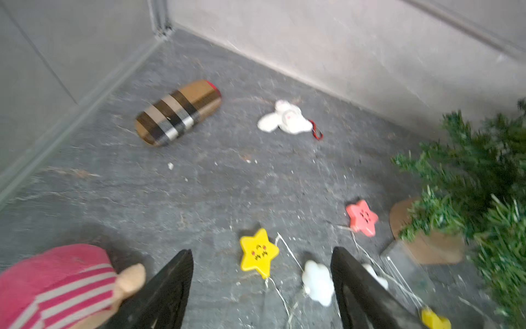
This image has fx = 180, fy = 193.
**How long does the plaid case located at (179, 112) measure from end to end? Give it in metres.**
0.156 metres

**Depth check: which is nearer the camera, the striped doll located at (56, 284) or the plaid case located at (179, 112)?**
the striped doll

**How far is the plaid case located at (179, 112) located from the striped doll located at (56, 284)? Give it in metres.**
0.231 metres

